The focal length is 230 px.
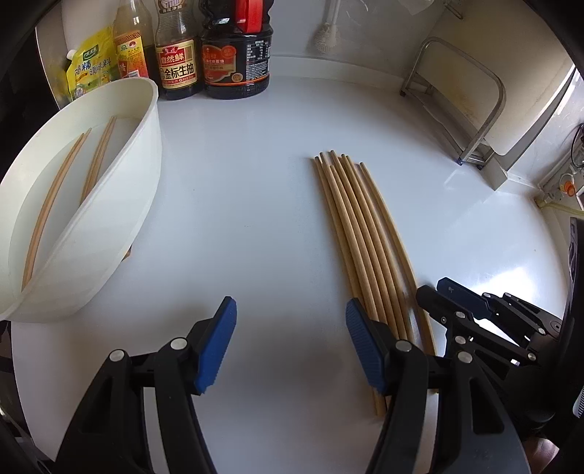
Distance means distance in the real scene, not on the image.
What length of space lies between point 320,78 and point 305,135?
0.207 m

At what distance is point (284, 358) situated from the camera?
13.5 cm

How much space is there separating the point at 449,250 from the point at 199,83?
400 mm

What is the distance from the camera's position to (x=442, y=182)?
237 mm

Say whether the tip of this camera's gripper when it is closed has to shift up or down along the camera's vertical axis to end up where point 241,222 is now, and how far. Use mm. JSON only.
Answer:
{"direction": "up", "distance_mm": 52}

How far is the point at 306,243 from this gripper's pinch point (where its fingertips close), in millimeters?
57

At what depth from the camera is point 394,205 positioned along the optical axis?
0.204m

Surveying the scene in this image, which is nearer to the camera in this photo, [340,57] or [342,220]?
[342,220]

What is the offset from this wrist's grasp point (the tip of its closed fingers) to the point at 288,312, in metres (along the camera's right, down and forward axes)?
(-0.002, 0.012, 0.018)

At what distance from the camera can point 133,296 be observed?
0.137 m

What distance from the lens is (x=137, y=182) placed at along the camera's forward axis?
0.122 meters

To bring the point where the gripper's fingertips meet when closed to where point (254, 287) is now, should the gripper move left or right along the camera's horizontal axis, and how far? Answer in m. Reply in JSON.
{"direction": "left", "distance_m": 0.026}

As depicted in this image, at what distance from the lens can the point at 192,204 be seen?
0.585 feet

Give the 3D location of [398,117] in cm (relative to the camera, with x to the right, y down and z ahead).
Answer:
(17.6, -20.8, 29.5)

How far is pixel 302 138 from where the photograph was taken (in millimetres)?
232

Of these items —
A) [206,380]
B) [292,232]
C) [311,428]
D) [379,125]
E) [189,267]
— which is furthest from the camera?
[379,125]

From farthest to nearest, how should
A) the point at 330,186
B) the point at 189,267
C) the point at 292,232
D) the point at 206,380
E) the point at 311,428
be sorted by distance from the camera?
the point at 330,186 → the point at 292,232 → the point at 189,267 → the point at 311,428 → the point at 206,380

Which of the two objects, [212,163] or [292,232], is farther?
[212,163]

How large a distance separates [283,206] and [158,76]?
1.000 feet

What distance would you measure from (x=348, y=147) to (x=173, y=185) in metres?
0.193

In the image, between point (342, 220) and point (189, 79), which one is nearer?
point (342, 220)

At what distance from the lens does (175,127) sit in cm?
22.5

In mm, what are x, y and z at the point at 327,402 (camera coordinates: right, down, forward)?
(24, 107, 123)

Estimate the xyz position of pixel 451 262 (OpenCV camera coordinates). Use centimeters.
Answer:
(16.2, 1.8, 18.4)

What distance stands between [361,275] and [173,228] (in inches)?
6.10

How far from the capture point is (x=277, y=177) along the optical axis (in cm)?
20.1

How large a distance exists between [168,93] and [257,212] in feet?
0.875
